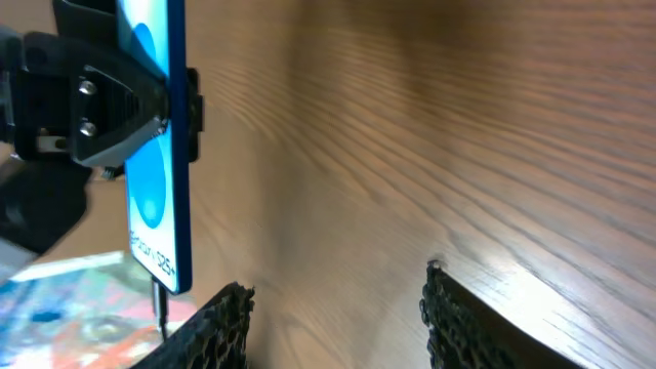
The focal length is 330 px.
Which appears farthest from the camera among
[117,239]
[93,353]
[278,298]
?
[93,353]

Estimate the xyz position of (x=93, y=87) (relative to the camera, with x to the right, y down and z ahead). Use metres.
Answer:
(-0.118, -0.048, 0.168)

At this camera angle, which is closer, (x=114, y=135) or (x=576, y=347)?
(x=114, y=135)

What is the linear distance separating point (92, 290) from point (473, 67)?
102.7 centimetres

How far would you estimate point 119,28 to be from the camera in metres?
0.18

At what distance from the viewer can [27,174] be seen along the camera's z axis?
8.66 inches

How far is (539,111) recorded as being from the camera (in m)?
0.19

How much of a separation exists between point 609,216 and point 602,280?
0.111ft

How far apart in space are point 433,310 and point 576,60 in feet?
0.56

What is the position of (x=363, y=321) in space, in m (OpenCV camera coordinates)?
(0.036, 0.131, 0.314)

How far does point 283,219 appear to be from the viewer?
415mm

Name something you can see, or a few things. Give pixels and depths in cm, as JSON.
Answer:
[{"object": "phone", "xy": [155, 195], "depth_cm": 16.7}]

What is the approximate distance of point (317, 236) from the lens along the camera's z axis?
36.3 centimetres

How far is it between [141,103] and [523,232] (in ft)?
0.72

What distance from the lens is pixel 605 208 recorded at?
17.0 centimetres

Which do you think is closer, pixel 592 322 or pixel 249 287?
pixel 592 322

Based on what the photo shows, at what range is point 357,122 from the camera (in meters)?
0.30

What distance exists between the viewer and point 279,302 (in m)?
0.44
